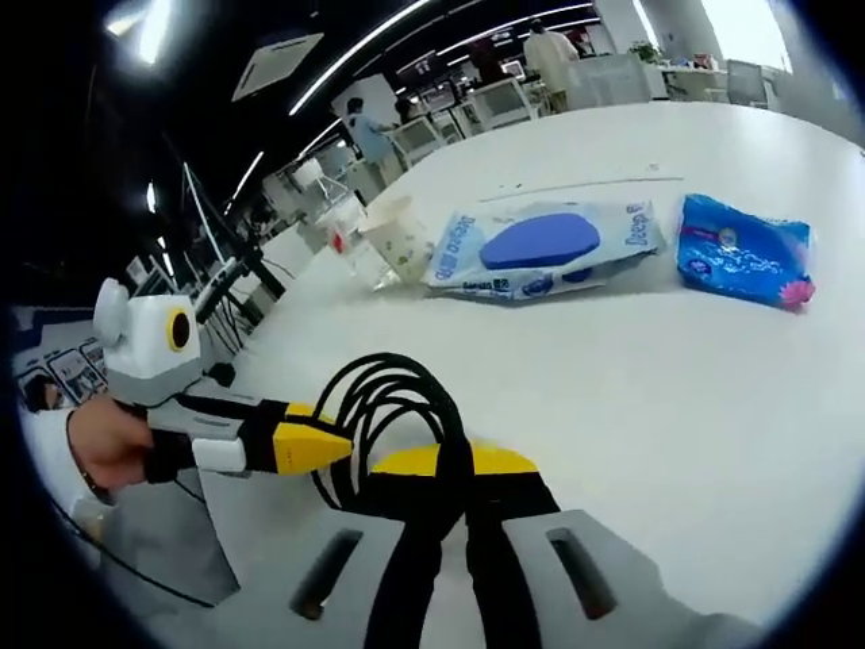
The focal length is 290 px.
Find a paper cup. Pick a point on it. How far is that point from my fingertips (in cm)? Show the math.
Where the fingertips would meet: pixel (472, 430), depth ~ 12.8 cm
Paper cup: pixel (392, 229), depth ~ 25.9 cm
Ahead = object depth - fingertip depth = 25.9 - 12.8 = 13.1 cm
Right of the fingertips ~ -6.4 cm
Down from the fingertips ~ -13.6 cm
Straight-line distance = sqrt(ahead**2 + right**2 + down**2) = sqrt(13.1**2 + (-6.4)**2 + (-13.6)**2) = 19.9 cm
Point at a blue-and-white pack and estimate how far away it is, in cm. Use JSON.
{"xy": [533, 250], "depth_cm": 22.7}
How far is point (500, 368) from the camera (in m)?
0.187
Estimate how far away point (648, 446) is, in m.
0.106
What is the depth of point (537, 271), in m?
0.212
